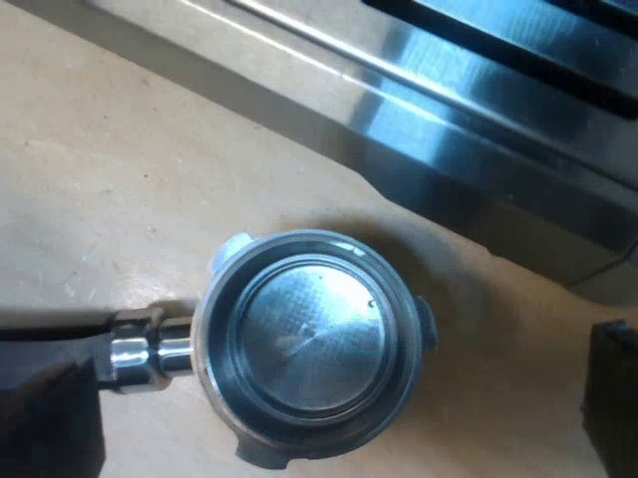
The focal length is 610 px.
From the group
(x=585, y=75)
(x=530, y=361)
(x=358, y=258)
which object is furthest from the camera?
(x=530, y=361)

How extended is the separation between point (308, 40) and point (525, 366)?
0.118 meters

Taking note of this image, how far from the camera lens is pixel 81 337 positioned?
7.23 inches

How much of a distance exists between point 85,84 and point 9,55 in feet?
0.097

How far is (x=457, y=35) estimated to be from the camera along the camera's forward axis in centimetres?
13.6

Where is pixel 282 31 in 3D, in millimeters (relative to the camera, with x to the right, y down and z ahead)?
(-10, -50, 140)

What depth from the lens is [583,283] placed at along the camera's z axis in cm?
16.0

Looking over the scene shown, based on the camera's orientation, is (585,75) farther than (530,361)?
No

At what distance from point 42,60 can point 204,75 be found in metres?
0.081

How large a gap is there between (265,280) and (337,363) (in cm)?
3.1

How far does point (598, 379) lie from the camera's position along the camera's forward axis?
0.099m

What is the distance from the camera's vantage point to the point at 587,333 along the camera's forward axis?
18.7cm

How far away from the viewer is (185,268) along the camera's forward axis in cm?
20.3

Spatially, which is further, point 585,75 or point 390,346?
point 390,346

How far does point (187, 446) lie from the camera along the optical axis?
203 mm

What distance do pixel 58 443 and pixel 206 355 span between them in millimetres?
70

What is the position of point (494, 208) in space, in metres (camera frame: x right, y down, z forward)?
(0.040, -0.010, 0.148)

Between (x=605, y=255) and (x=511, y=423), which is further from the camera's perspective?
(x=511, y=423)

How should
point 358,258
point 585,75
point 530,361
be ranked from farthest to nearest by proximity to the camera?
1. point 530,361
2. point 358,258
3. point 585,75

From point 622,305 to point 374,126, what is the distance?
0.269 feet

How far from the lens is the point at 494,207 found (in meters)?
0.147

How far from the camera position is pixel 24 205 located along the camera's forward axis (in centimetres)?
21.0

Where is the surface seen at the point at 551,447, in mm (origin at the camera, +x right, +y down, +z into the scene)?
(69, 61, 188)
